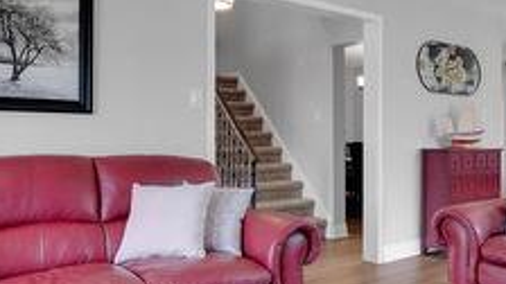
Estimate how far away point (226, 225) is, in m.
2.73
